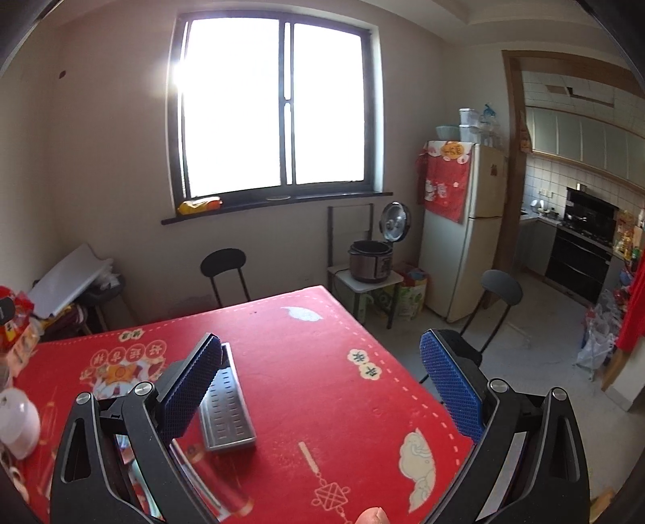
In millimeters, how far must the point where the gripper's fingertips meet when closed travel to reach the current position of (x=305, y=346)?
529

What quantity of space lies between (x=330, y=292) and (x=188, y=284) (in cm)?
102.2

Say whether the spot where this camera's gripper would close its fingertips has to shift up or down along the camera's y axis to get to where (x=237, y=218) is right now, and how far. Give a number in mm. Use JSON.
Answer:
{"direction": "up", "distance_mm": 328}

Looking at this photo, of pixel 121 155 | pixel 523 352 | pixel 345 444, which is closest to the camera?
pixel 345 444

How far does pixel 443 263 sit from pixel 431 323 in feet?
1.577

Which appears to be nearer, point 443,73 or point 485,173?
point 485,173

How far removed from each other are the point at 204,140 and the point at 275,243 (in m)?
0.802

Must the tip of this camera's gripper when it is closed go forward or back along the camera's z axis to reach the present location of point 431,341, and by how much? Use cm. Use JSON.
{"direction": "back", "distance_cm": 2.1}

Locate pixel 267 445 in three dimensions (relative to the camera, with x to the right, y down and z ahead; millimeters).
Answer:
(-92, 329, 371)

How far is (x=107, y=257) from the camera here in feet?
3.591

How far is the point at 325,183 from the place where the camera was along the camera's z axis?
169.2 cm

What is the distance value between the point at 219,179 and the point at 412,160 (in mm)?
1459

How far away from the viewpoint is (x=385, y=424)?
40.7 centimetres

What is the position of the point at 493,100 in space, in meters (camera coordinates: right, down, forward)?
(1.422, -1.353, 1.278)

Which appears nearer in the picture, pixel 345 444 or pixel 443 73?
pixel 345 444

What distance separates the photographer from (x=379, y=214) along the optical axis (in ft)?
5.953

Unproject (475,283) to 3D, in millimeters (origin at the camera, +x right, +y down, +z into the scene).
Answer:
(1262, 117, 1698)

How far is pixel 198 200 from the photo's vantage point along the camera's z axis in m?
1.331

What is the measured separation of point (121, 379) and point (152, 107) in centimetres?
133.1

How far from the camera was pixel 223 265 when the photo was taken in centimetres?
118.9

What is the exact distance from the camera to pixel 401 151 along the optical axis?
1.698 m

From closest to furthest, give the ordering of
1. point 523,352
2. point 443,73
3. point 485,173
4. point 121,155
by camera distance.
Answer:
point 121,155
point 485,173
point 523,352
point 443,73

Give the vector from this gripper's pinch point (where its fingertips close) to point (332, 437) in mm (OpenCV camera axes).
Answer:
(27, 281, 260)

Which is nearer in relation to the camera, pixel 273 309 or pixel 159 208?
pixel 273 309

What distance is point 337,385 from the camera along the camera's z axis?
0.510 m

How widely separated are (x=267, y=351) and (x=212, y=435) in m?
0.276

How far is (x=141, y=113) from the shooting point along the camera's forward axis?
2.981 feet
